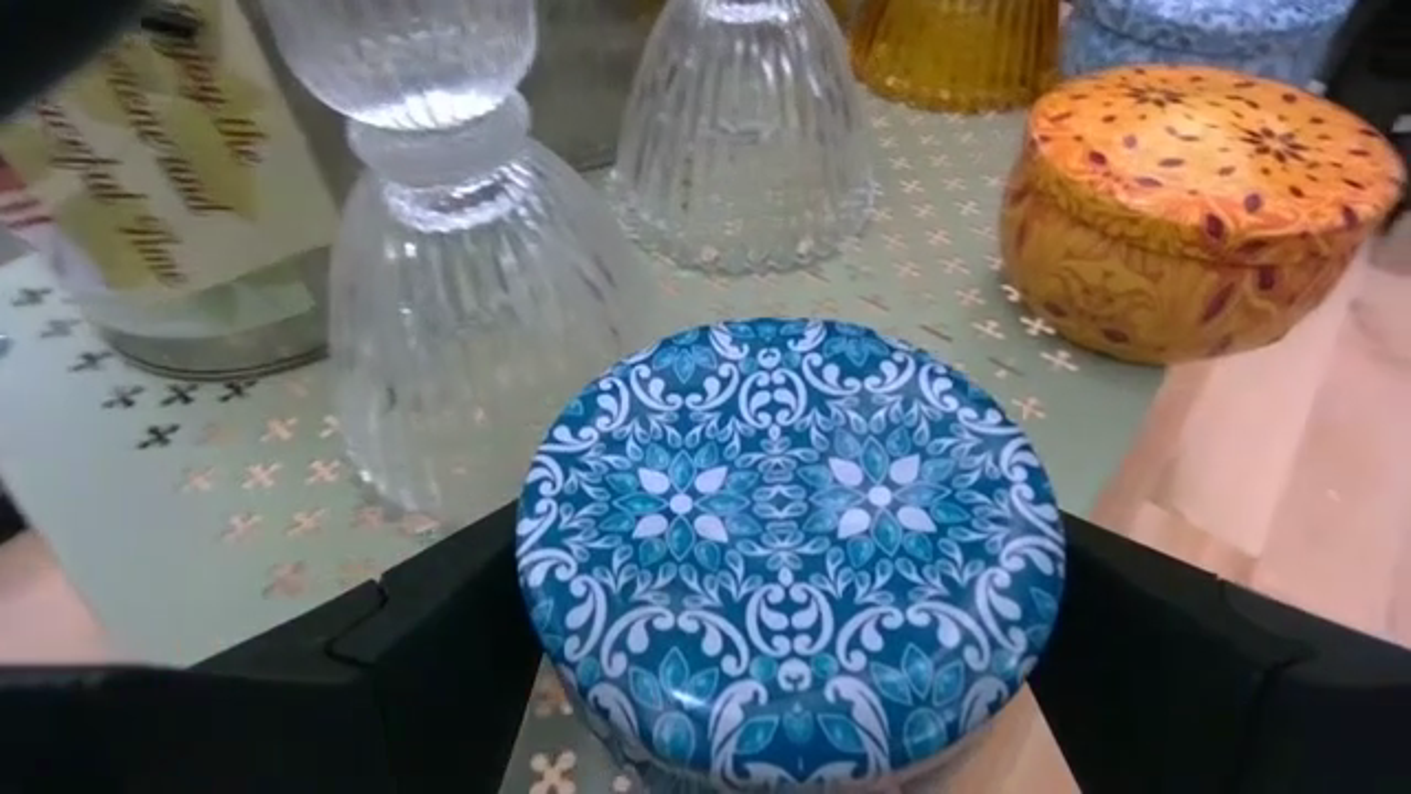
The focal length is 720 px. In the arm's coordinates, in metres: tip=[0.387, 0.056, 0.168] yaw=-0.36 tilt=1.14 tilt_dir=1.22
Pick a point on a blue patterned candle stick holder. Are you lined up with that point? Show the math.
Blue patterned candle stick holder: at (788, 530)
Spot straight below the gripper: (776, 528)
Error right in the image ≈ -0.001 m
Error up in the image ≈ -0.019 m
Image right, in the arm's axes = (cos(yaw), sin(yaw)) = (cos(-0.36), sin(-0.36)) = (0.936, -0.352)
Image up, in the arm's axes = (-sin(yaw), cos(yaw)) = (0.352, 0.936)
Move = error right · image right + error up · image up = -0.001 · (0.936, -0.352) + (-0.019) · (0.352, 0.936) = (-0.008, -0.017) m
New position = tip + move = (0.387, 0.056) + (-0.008, -0.017) = (0.379, 0.039) m
Distance to move = √((-0.008)² + (-0.017)²) = 0.019 m
Lined up (within 0.02 m)? 0.019 < 0.02, so yes
